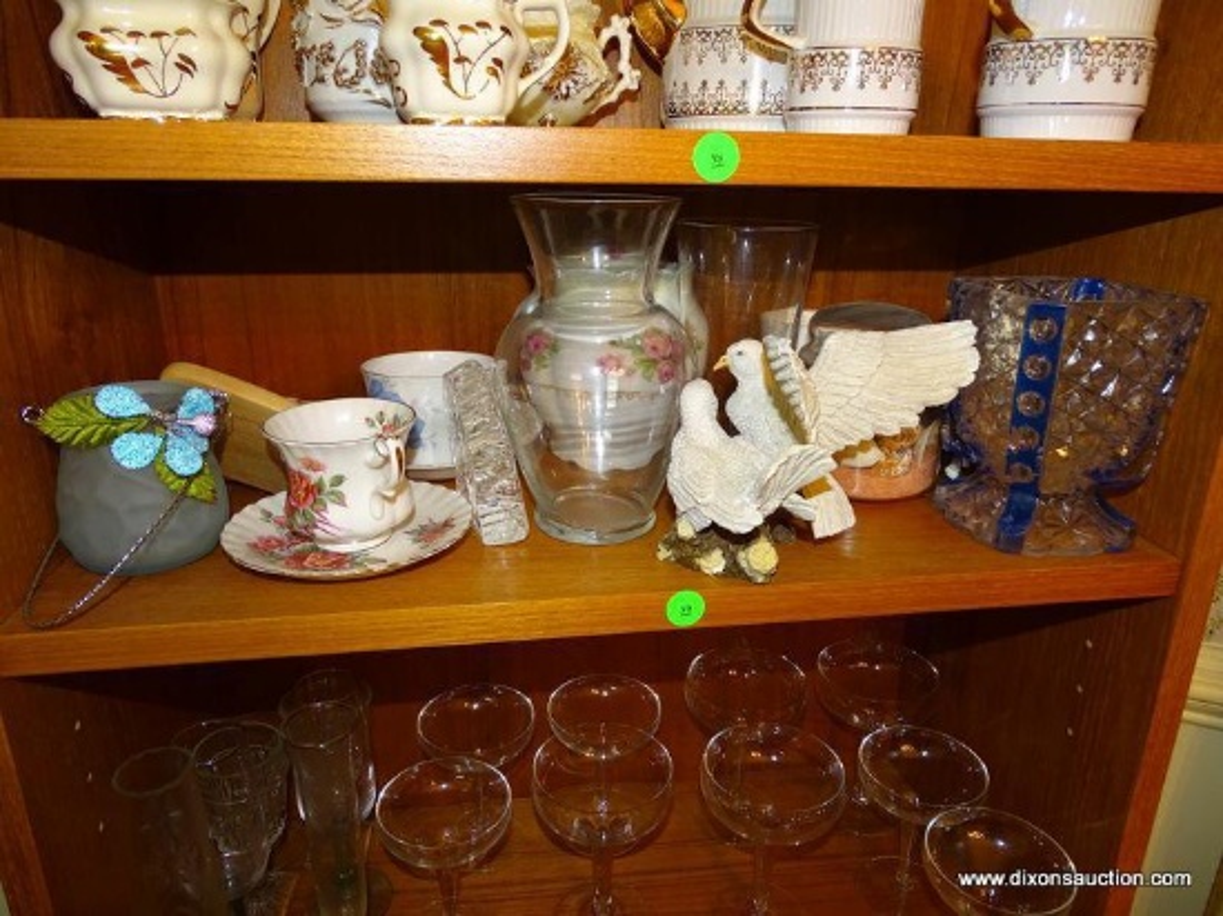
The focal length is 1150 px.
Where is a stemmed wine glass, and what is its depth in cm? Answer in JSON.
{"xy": [870, 703], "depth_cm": 83.4}
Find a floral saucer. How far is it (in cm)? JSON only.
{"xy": [319, 563], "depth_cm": 59.3}
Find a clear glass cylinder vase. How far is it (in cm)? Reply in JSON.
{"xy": [592, 363], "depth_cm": 62.0}
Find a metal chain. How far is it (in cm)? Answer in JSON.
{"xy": [101, 583], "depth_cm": 56.9}
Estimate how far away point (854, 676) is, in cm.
84.6
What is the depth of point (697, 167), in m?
0.52
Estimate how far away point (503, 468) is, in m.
0.65
